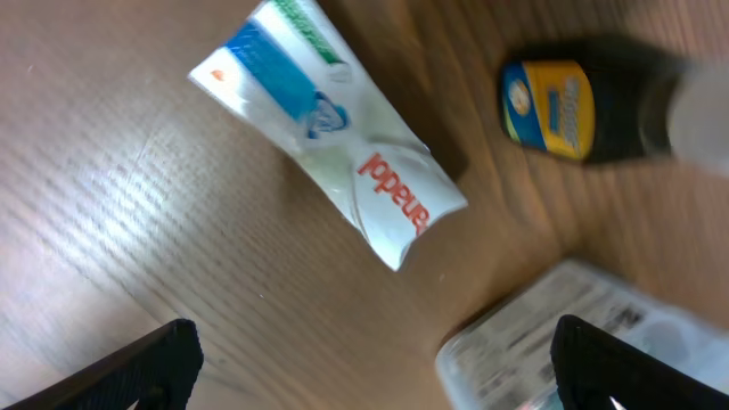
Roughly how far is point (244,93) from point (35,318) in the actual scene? 15.3 cm
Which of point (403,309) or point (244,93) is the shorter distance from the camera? point (244,93)
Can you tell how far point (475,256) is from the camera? 22.0 cm
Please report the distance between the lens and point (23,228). 16.1 cm
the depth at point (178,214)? 17.3 cm
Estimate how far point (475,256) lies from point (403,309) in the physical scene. 5.3 cm
